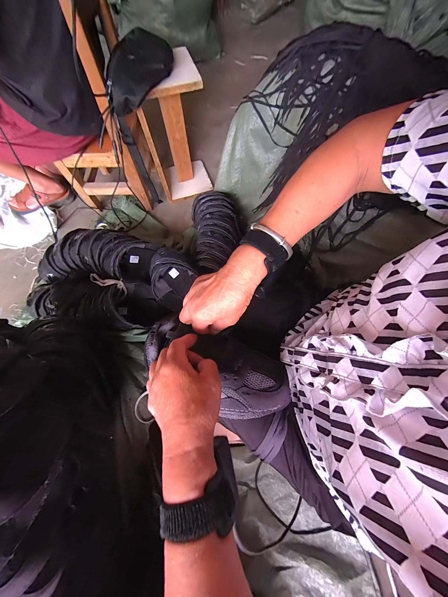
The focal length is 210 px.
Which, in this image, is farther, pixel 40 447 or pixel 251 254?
pixel 40 447

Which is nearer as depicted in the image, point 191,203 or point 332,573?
point 332,573

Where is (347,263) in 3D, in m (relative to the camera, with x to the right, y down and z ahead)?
(0.341, -0.098, 0.588)

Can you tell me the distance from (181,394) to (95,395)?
1.333ft

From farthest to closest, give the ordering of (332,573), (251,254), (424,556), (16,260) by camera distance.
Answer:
(16,260) > (332,573) > (251,254) > (424,556)

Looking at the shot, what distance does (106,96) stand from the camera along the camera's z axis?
1.887 feet

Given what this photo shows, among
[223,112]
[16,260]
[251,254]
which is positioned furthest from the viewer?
[223,112]

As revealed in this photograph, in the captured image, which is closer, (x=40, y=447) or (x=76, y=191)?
(x=40, y=447)

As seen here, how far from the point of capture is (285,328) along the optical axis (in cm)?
36.7

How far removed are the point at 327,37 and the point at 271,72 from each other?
0.160 metres

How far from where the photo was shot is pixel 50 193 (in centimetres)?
94.5

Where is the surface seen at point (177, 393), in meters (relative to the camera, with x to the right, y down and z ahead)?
(-0.047, 0.096, 0.214)

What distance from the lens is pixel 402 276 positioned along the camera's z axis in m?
0.179

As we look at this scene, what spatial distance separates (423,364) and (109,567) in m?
0.747

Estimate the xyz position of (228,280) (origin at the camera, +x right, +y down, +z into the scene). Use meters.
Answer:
(0.006, -0.021, 0.258)

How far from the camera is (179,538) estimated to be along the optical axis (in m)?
0.154

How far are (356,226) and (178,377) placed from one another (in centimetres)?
60.1

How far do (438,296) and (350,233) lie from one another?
50.3 cm

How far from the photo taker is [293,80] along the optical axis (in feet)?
2.087

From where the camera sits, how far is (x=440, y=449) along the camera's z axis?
0.123m

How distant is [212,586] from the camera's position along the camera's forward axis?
0.141m

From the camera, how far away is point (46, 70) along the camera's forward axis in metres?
0.515

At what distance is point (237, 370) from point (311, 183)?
0.256 m
